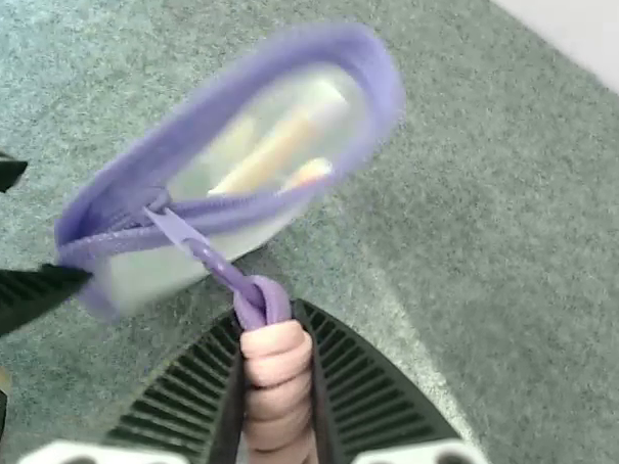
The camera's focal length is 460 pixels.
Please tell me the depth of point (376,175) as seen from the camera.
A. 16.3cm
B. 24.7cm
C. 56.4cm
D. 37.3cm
D. 37.3cm
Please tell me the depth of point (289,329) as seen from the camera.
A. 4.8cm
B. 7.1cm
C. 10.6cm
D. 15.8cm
C. 10.6cm
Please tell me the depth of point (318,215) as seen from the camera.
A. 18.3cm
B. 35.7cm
B. 35.7cm
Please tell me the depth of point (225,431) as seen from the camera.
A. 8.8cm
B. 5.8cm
A. 8.8cm
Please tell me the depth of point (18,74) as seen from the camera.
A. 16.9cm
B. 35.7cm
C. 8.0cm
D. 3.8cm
B. 35.7cm
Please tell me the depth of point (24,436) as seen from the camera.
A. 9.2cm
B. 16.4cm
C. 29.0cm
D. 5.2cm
C. 29.0cm
